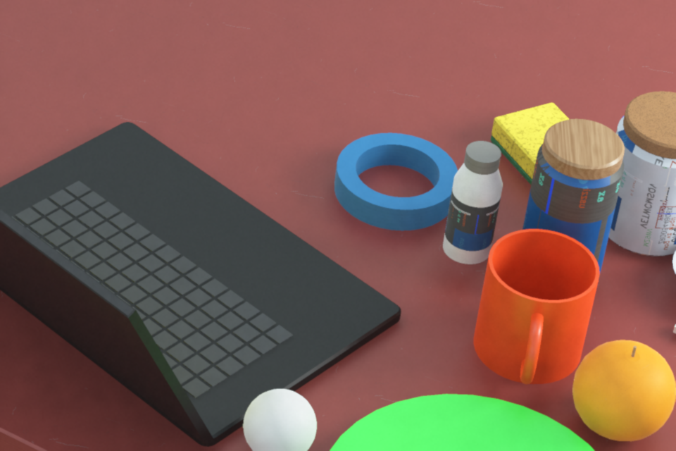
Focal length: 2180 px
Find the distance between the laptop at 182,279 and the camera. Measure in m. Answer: 1.84
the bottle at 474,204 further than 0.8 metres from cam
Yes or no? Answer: Yes
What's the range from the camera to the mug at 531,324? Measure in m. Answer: 1.74
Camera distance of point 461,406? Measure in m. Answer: 1.75
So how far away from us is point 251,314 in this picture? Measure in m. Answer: 1.81
